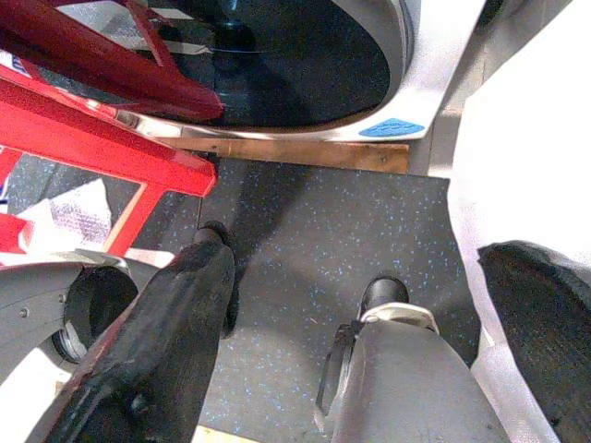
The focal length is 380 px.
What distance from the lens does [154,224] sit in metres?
0.719

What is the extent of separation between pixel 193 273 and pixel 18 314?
0.803ft

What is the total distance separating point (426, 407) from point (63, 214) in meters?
0.842

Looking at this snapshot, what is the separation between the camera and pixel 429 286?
600mm

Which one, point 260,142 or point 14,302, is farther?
point 260,142

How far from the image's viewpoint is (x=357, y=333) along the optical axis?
0.250 m

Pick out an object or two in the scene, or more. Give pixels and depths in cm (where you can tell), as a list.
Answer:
- floor [314,222]: 63.9 cm
- washer door [305,65]

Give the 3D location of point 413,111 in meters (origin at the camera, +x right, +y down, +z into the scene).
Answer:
(0.163, -0.146, 0.517)

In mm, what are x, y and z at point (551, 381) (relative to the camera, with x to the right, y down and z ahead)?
(51, 33, 74)

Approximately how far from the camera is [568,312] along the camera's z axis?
6.8cm

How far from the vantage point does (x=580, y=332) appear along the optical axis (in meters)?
0.066

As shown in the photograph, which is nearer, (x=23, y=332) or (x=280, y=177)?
(x=23, y=332)

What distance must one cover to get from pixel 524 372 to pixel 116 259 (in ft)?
1.208

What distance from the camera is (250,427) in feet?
2.194

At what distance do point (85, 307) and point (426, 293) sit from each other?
48.9 cm

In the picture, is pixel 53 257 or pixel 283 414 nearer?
pixel 53 257

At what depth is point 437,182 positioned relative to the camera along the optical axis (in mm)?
604

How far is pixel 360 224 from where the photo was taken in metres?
0.622
